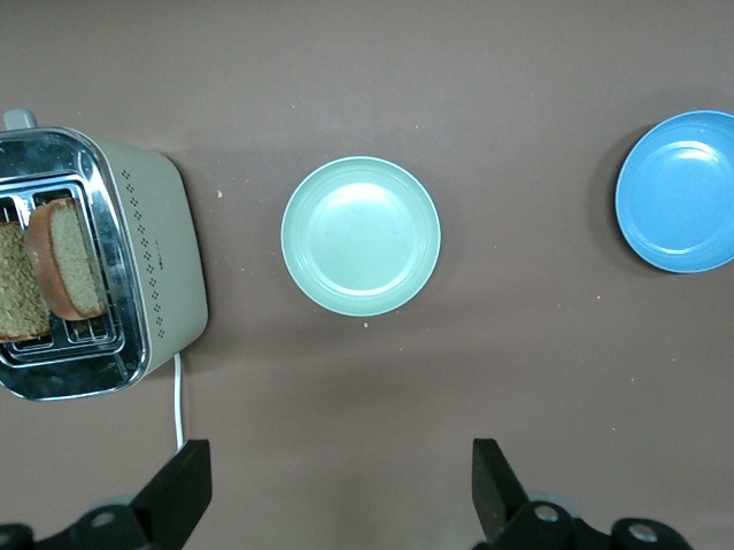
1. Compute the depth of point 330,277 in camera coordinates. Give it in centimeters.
57.9 cm
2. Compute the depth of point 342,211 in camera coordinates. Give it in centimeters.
56.8 cm
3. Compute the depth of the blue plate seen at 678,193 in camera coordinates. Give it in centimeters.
56.0 cm
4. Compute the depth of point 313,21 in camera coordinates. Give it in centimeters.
54.2 cm
